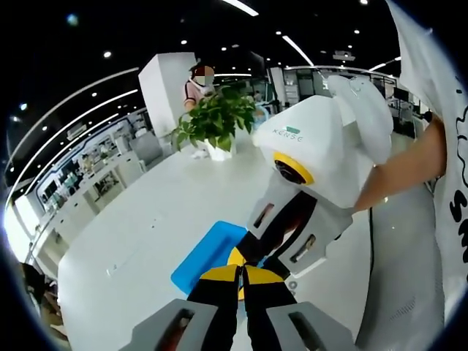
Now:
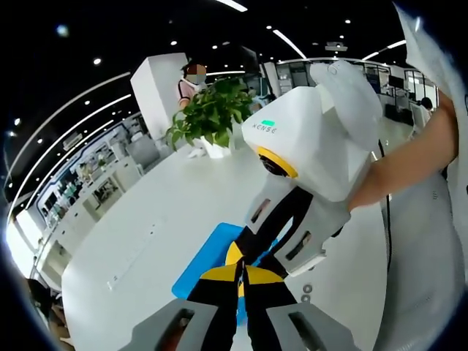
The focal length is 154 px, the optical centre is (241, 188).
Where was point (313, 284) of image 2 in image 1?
[298, 281]
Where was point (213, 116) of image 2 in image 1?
[218, 121]
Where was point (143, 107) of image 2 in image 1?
[149, 103]
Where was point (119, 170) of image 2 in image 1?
[121, 164]
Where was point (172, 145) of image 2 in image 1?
[176, 145]
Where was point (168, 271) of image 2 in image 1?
[166, 263]
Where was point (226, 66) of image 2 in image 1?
[233, 68]
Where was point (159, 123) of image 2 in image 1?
[164, 121]
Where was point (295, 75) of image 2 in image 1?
[301, 82]
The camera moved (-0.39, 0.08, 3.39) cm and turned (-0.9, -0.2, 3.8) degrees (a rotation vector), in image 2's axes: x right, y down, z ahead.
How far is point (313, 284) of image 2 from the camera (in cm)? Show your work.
Same point in image 1: (298, 281)
Lens distortion: too large to triangulate
Estimated depth ≈ 19.9 cm
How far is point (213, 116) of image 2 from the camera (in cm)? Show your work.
Same point in image 1: (218, 121)
Lens distortion: too large to triangulate
Estimated depth ≈ 49.5 cm
